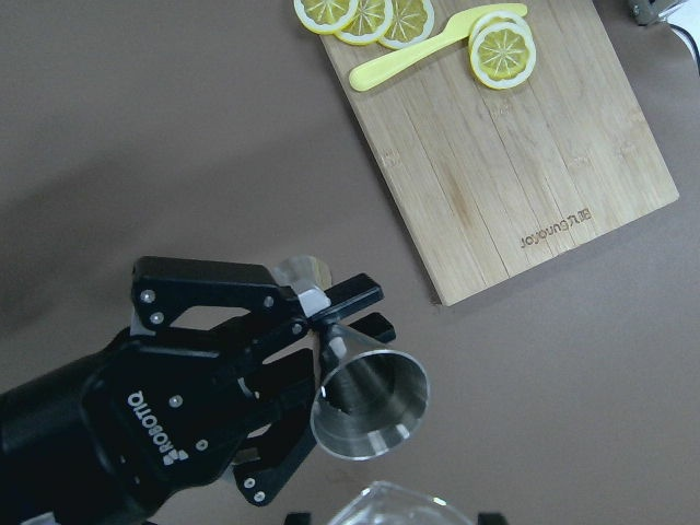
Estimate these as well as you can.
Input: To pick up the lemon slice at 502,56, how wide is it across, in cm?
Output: 5.9 centimeters.
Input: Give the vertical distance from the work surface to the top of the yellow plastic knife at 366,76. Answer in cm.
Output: 2.4 centimeters.
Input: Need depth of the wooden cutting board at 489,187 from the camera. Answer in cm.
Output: 46.0 centimeters.
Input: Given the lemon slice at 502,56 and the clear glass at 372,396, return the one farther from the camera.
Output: The lemon slice.
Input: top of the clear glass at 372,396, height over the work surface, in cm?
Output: 28.5 centimeters.
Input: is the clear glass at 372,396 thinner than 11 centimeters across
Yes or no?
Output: Yes.
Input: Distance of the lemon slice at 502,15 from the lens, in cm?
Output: 44.6 centimeters.
